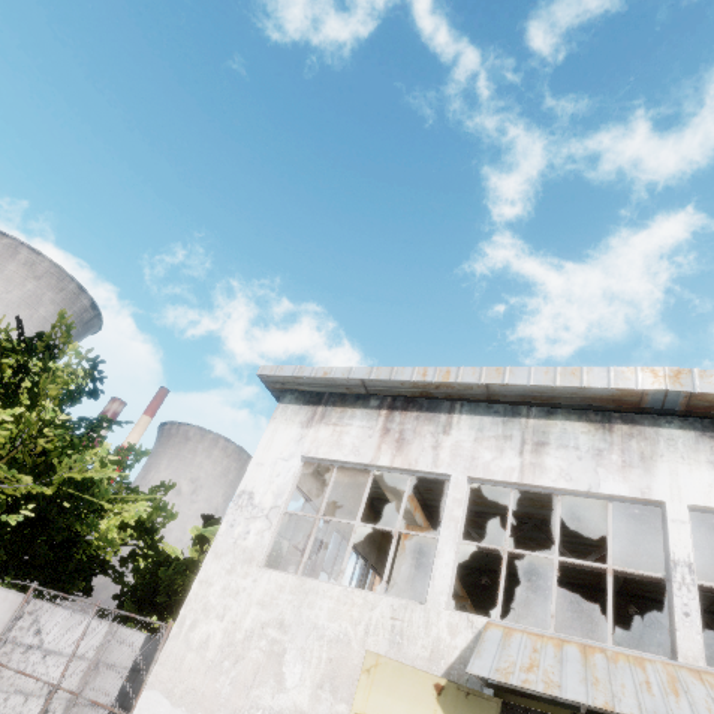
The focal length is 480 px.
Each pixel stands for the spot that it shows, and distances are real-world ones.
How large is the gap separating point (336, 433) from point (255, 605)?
404 cm

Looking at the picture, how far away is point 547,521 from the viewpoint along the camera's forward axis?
15.6 metres

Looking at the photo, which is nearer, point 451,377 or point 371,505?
point 451,377

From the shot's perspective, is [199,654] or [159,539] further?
[159,539]

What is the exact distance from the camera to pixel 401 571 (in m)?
13.4

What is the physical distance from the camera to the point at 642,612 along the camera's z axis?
20.8m

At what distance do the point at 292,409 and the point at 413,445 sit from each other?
358 cm

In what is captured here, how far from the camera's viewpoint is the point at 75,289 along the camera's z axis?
7889cm

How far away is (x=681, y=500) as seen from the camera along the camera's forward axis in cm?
829

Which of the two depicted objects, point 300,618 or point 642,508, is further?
point 642,508

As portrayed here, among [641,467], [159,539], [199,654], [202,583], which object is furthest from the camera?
[159,539]

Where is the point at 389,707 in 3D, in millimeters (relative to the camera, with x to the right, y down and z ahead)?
(467, 4720, 6323)

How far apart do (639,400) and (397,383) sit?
17.6ft

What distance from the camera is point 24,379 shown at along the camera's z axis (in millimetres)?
13051

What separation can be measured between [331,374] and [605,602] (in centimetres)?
1875

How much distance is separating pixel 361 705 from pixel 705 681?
4949 millimetres

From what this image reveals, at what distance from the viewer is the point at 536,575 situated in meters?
20.6

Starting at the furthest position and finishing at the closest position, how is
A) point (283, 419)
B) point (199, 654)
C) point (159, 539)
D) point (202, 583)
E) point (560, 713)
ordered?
point (159, 539) > point (283, 419) > point (202, 583) > point (199, 654) > point (560, 713)

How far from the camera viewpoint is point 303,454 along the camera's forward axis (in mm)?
11744

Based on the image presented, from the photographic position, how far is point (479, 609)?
94.8 feet

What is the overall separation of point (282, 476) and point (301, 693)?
14.5 feet

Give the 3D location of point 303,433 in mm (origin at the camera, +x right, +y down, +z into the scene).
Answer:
(-1288, 1962, 12156)

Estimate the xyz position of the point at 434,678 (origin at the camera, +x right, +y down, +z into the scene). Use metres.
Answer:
(1.16, 4.73, 6.83)
